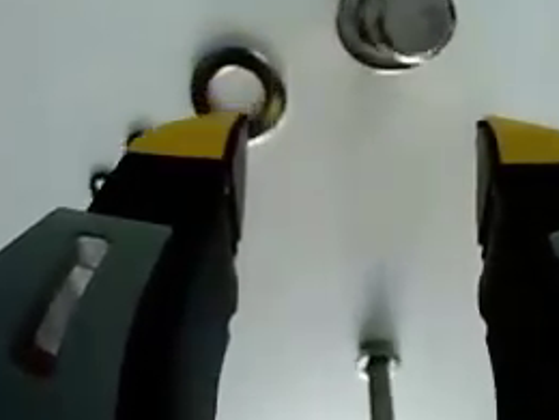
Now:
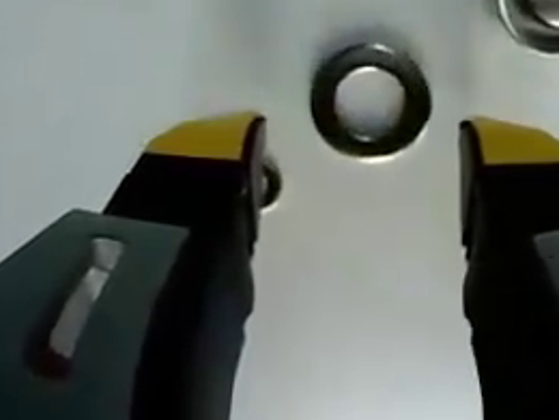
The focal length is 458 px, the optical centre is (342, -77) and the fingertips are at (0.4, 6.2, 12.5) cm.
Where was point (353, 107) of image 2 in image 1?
[224, 98]
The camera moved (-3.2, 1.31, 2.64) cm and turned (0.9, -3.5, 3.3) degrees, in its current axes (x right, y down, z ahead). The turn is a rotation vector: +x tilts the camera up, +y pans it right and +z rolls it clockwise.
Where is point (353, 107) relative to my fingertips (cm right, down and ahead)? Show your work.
Same point in image 1: (224, 98)
Lens distortion: too large to triangulate
Estimated depth ~ 12.6 cm
Right of the camera ~ 0.3 cm
Down from the camera ~ 5.4 cm
Offset = (right, down, depth) - fingertips = (0.3, 5.4, 12.6) - (0.4, 6.2, 12.5) = (-0.1, -0.8, 0.1) cm
Between the fingers? yes
